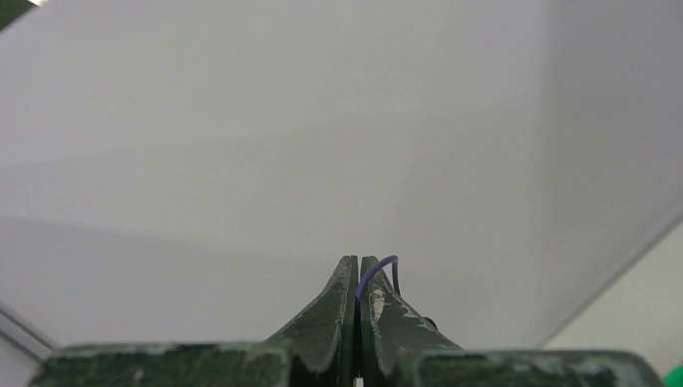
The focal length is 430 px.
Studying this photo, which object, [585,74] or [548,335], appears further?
[548,335]

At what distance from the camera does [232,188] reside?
0.651 metres

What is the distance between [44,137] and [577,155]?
0.841 metres

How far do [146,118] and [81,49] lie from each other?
0.113 metres

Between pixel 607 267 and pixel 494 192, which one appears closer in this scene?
pixel 494 192

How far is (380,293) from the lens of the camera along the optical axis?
10.5 cm

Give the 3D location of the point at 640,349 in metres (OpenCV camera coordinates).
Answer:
(0.496, 0.258, 0.670)

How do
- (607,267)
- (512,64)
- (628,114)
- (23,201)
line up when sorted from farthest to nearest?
1. (607,267)
2. (628,114)
3. (512,64)
4. (23,201)

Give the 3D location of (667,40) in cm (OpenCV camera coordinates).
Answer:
(59.7, -28.1, 75.6)

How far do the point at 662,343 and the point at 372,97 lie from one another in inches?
24.17

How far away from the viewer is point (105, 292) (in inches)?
25.24

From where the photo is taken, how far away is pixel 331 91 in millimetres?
652

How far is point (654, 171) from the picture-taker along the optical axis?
807 mm

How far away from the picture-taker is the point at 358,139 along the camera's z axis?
67.5 cm

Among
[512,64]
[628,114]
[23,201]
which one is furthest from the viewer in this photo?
[628,114]

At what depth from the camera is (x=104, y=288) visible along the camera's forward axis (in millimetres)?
640

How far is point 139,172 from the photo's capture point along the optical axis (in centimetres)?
62.0

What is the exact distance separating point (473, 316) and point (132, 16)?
723 mm

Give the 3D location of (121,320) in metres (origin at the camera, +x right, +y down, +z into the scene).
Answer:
(-0.329, 0.191, 0.653)

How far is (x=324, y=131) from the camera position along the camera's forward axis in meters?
0.662

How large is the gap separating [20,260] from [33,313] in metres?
0.081

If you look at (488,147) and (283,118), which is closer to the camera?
(283,118)

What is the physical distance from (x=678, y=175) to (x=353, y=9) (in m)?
0.723
